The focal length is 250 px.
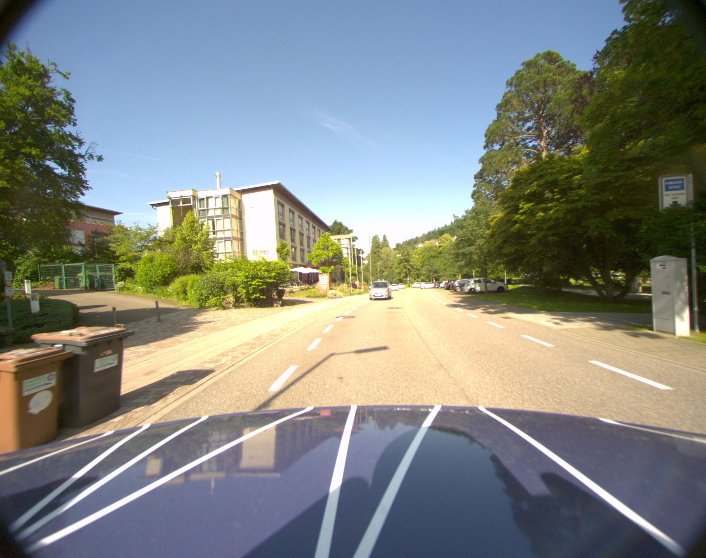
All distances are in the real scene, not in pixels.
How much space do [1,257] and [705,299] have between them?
23.7 meters

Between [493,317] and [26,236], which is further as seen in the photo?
[26,236]

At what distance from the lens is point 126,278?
67.1 feet

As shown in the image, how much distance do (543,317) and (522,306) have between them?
3.74 m

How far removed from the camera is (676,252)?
229 inches

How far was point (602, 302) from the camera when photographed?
1337 centimetres

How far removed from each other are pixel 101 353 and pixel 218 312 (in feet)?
37.3

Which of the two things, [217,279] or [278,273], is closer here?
[217,279]

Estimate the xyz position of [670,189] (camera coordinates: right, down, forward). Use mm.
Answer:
(7025, -2046, 5507)

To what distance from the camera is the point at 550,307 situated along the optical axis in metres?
12.1

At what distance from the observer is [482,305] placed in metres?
14.8

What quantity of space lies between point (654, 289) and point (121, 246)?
94.5 feet

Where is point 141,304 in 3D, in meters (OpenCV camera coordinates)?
(-12.93, 1.40, 15.04)

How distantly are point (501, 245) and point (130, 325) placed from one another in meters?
18.1

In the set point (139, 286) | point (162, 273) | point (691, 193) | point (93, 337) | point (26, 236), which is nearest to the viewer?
point (691, 193)

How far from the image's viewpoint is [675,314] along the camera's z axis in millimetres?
5369

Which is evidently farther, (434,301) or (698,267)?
(434,301)

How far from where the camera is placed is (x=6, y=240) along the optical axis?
21931 mm

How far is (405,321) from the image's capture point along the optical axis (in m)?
10.1

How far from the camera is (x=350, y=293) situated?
32279mm

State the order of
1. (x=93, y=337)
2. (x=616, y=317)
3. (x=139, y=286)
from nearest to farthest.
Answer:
(x=93, y=337), (x=616, y=317), (x=139, y=286)

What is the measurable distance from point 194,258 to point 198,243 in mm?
1806

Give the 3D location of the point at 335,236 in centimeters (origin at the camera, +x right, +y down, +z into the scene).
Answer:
(-561, -1346, 7298)
